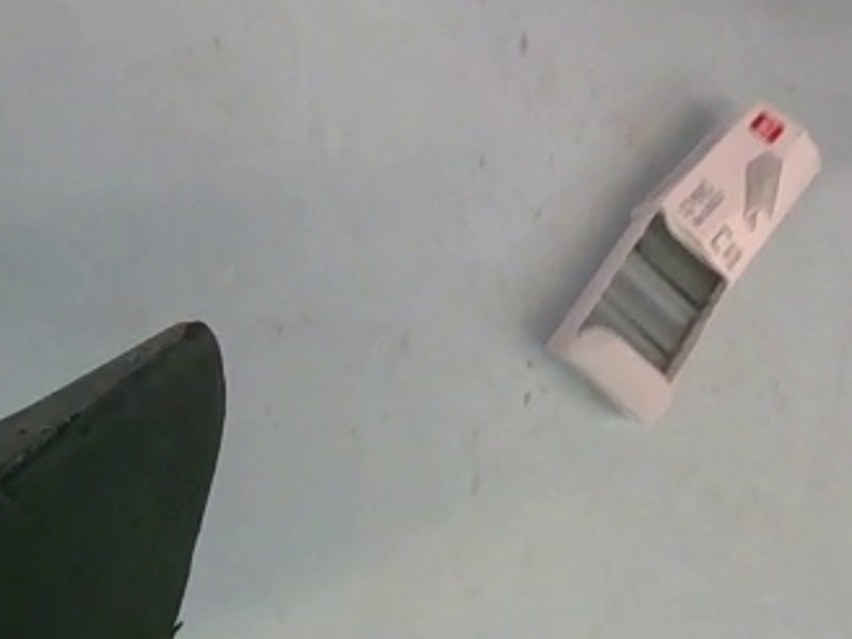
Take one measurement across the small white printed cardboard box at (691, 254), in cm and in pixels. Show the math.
Physical size ≈ 3.2 cm
Endpoints: (635, 217), (734, 283)
Size in the image = √((734 − 635)² + (283 − 217)²) = 119 px
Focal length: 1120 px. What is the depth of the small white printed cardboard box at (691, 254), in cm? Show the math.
Distance = focal length × physical size / size in the image = 1120 × 3.2 / 119 = 30.1 cm
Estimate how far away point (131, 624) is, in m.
0.12
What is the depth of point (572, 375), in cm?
27.9
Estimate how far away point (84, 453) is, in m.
0.11
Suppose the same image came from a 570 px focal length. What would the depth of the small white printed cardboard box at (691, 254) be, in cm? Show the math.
Distance = focal length × physical size / size in the image = 570 × 3.2 / 119 = 15.3 cm
